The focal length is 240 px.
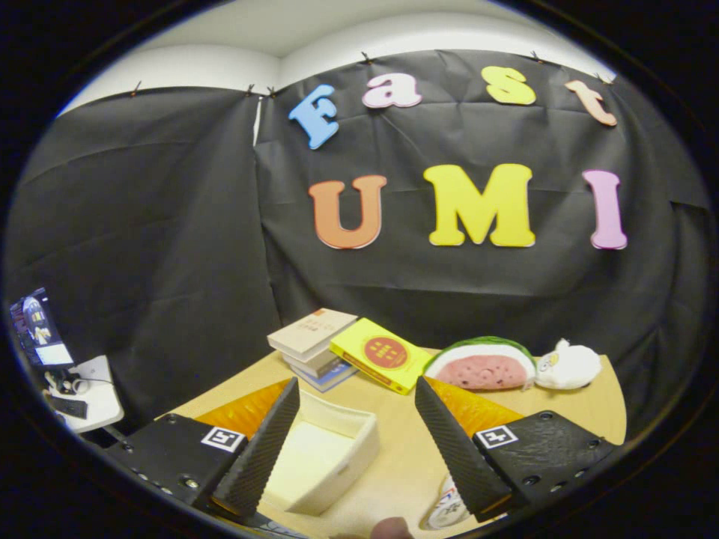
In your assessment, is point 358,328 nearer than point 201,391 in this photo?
Yes

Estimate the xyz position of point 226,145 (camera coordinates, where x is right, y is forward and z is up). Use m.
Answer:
(-0.627, 0.857, 0.672)

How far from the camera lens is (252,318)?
1039 millimetres

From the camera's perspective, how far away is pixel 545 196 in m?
0.556

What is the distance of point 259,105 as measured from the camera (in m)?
0.922

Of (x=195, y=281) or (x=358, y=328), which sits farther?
(x=195, y=281)

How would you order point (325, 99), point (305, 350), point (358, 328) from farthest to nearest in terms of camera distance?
1. point (325, 99)
2. point (358, 328)
3. point (305, 350)

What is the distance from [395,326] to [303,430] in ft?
1.887

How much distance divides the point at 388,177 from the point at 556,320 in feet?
2.753

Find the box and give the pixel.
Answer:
[326,457]

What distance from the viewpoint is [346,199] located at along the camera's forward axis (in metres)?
0.884

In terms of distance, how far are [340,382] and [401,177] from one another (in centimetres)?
77.2

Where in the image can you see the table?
(401, 457)

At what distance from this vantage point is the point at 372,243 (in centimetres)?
87.5

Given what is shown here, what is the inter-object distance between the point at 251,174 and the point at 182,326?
0.852 metres

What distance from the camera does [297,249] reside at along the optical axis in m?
1.013

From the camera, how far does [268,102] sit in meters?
0.895

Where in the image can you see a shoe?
(449, 509)

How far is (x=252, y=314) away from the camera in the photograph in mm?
1042

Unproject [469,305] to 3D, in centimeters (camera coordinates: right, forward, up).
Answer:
(37.5, 75.3, -14.1)
